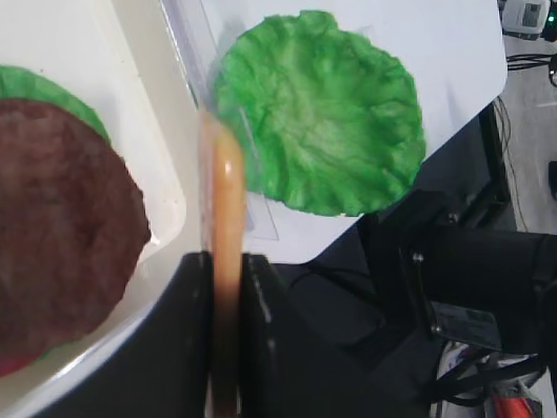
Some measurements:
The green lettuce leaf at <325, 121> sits 26.7 cm from the camera.
